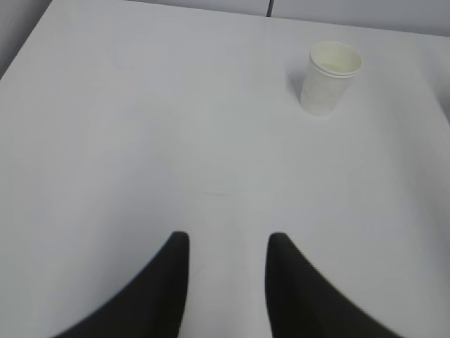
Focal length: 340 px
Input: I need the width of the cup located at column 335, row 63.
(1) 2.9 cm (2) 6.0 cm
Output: 2
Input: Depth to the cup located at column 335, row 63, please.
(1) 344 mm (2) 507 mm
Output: 2
